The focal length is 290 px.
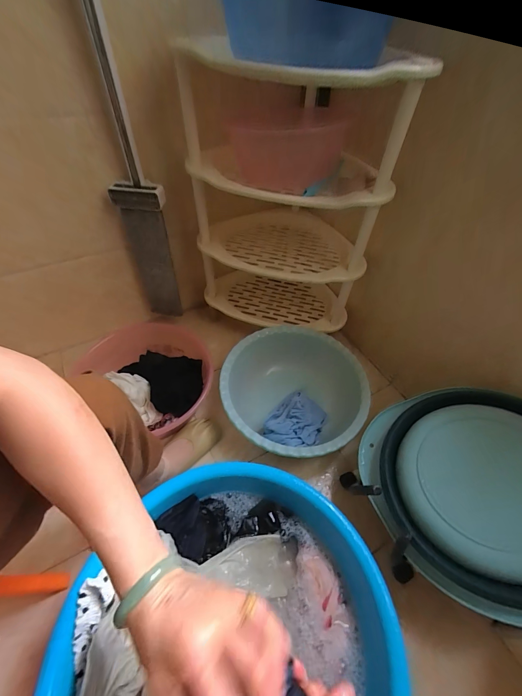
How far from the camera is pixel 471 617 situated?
1.833 ft

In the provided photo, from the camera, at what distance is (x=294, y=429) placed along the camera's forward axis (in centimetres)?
72.0

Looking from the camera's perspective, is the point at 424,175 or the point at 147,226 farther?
the point at 147,226

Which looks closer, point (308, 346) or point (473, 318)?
point (473, 318)

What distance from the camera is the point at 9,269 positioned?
2.400ft

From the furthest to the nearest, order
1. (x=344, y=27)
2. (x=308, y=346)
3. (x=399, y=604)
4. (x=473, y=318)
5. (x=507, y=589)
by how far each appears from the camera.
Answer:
(x=308, y=346) > (x=473, y=318) > (x=399, y=604) > (x=344, y=27) > (x=507, y=589)

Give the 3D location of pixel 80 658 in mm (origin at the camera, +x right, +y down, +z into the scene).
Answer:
(-263, 452, 428)

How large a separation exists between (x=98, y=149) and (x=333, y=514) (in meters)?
0.875

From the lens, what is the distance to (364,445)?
2.142 feet

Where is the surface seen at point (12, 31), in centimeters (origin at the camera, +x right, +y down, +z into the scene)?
(-39.8, -50.5, 47.1)

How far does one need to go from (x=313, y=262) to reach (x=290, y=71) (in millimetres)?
441

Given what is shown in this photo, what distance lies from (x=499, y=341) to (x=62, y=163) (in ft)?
3.370

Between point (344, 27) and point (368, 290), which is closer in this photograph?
point (344, 27)

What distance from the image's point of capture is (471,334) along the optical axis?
70.5cm

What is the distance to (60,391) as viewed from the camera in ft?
0.887

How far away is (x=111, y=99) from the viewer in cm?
57.6

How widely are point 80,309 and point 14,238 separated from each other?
0.738 ft

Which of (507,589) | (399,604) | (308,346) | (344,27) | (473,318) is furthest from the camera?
(308,346)

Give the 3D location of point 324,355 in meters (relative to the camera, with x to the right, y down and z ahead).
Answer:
(0.184, 0.021, 0.856)

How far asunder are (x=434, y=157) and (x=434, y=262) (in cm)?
24.1

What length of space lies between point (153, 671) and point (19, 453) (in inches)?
7.84

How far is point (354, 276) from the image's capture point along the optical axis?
0.766m

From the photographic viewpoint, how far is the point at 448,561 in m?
0.475
